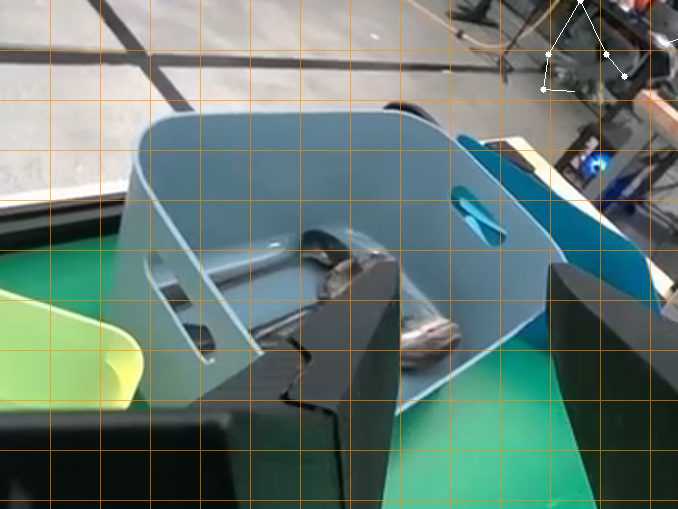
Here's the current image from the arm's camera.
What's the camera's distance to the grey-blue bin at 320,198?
46 cm

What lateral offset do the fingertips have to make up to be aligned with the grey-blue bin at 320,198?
9 cm left

